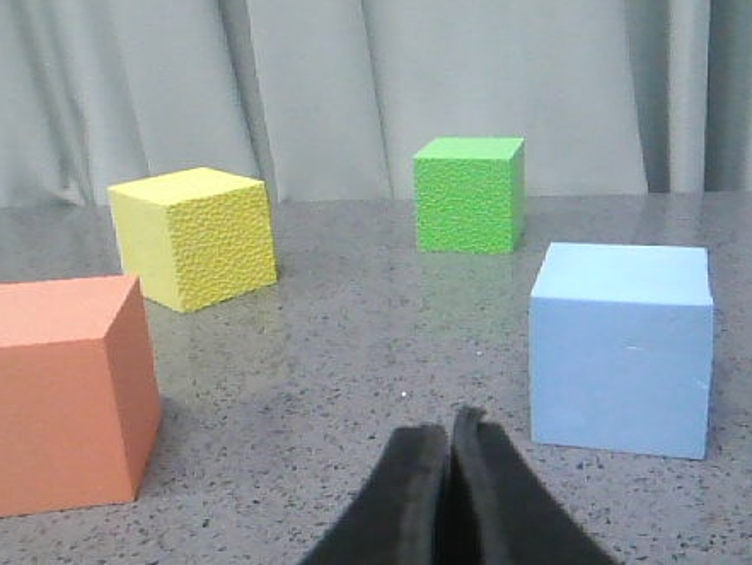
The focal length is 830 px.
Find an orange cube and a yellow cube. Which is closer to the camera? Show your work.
Orange cube: pixel (33, 393), depth ≈ 26.7 cm
Yellow cube: pixel (195, 236), depth ≈ 43.9 cm
Comparison: 26.7 < 43.9
Answer: orange cube
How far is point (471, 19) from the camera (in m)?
0.609
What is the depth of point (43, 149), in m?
0.655
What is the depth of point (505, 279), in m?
0.476
